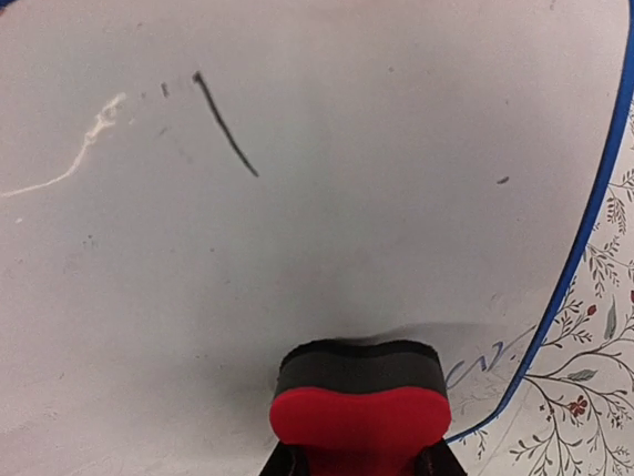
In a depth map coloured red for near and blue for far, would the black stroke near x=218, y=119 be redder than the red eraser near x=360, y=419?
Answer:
yes
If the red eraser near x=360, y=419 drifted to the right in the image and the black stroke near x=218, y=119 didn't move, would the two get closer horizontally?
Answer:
no
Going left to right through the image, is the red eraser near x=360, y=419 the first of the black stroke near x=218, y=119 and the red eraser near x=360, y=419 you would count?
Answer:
no
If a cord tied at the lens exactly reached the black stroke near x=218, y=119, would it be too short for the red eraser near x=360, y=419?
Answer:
yes
